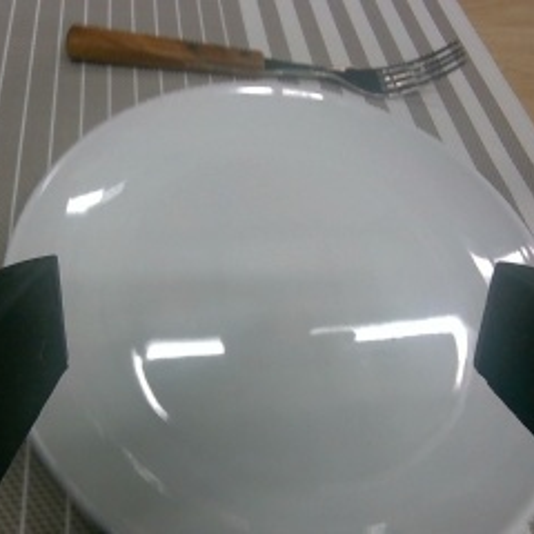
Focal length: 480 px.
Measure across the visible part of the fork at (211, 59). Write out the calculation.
Actual size ≈ 21.5 cm
Edge pixels: (69, 54), (455, 70)
Apparent size = √((455 − 69)² + (70 − 54)²) = 386 px
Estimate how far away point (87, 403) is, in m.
0.15
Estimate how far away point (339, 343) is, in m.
0.18
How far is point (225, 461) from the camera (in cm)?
15.4
